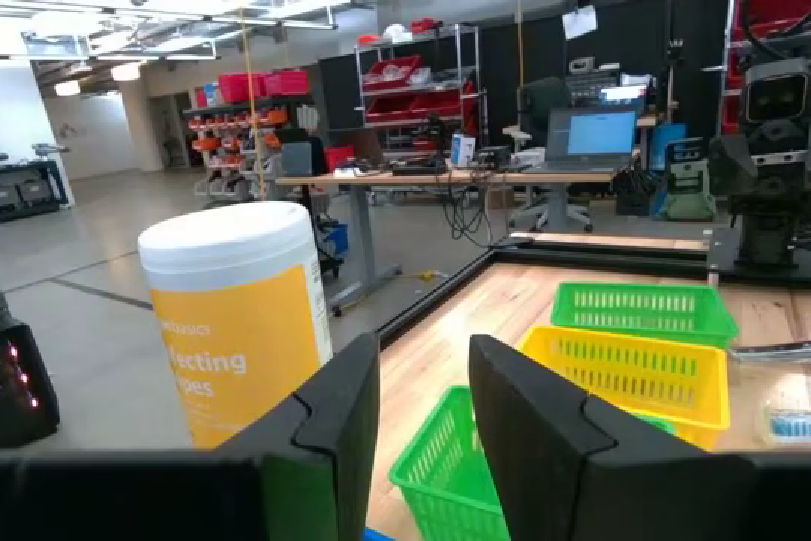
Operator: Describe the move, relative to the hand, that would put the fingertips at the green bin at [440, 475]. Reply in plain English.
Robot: To get to the green bin at [440, 475]: 1.2 inches to the right, 7.7 inches down and 7.0 inches forward.
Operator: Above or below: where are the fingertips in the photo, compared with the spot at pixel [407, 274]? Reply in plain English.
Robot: In the photo, the fingertips are below the spot at pixel [407, 274].
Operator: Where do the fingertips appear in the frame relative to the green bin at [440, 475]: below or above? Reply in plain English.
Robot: The fingertips appear above the green bin at [440, 475] in the frame.
